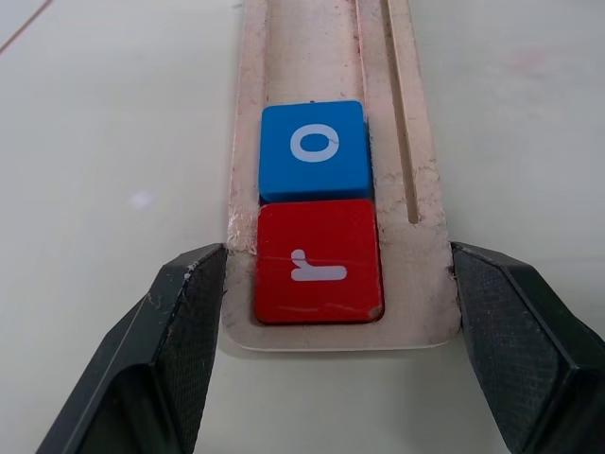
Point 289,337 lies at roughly 4 inches from the camera.
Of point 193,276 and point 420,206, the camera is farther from point 420,206.
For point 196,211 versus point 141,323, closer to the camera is point 141,323.
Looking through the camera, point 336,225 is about 4 inches away.
